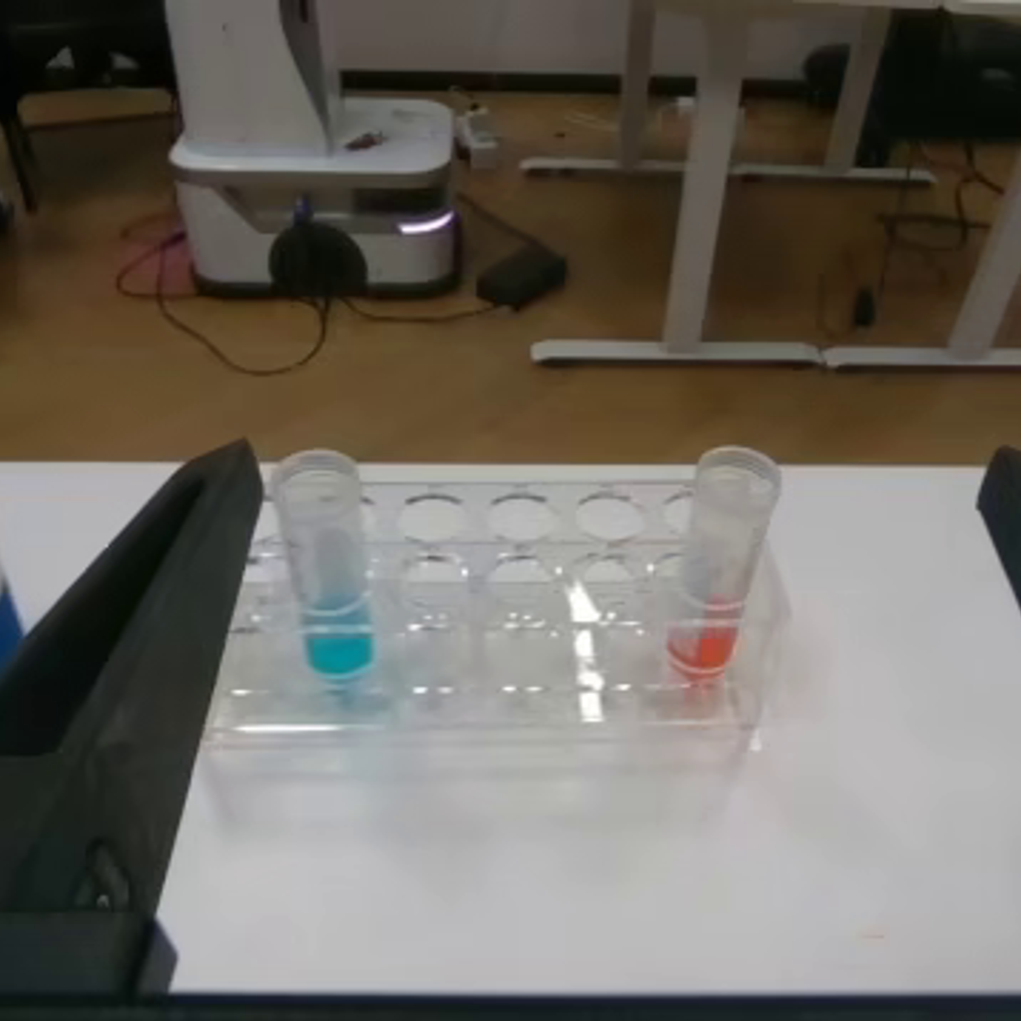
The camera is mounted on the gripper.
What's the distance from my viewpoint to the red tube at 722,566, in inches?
About 13.3 in from the camera.
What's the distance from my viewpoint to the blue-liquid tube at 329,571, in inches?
About 13.1 in from the camera.
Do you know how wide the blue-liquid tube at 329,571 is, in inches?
My estimate is 1.0 in.
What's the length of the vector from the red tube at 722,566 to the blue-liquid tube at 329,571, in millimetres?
Roughly 143 mm.
